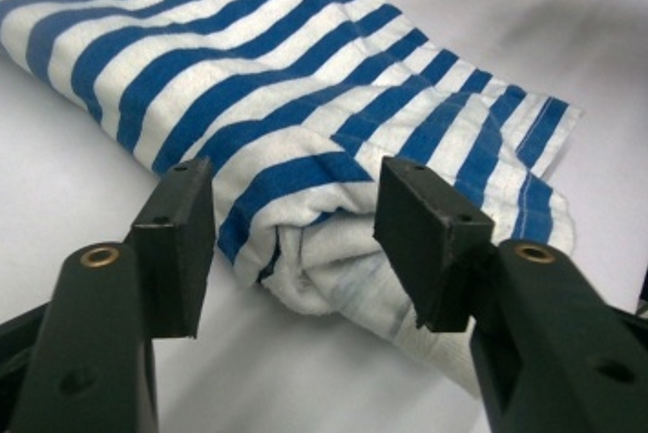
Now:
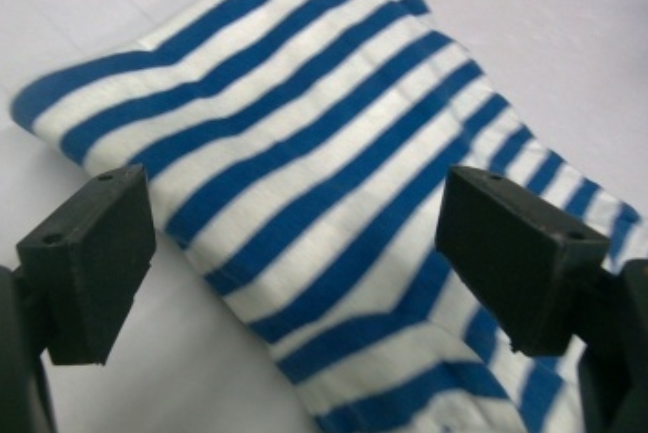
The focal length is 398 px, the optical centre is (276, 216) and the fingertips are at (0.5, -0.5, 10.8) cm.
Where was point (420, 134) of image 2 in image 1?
[310, 21]
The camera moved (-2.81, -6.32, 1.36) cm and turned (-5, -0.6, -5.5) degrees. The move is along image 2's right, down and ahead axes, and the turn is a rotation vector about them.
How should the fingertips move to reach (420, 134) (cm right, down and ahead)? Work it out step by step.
In image 1: (310, 21)
Lens distortion: small
Without the rotation = (310, 21) rotated by (5, 0.6, 5.5) degrees = (337, -20)
Parallax in y = -20 - 134 = -154 px
Pixels from centre = -20 - 216 = -236 px
Depth = (focal length · move down - pixels from centre · move ahead) / parallax = (398 · (-6.32) - (-236) · 1.36) / (-154) = (-2515.36 - (-320.96)) / (-154) = -2194.4 / (-154) = 14.2 cm
Right of the camera = (x - centre x) · depth / focal length = (420 - 276) · 14.2 / 398 = 5.1 cm
Down from the camera = (y - centre y) · depth / focal length = (134 - 216) · 14.2 / 398 = -2.9 cm
Offset = (right, down, depth) - fingertips = (5.1, -2.9, 14.2) - (0.5, -0.5, 10.8) = (4.6, -2.4, 3.4) cm
Between the fingers? no
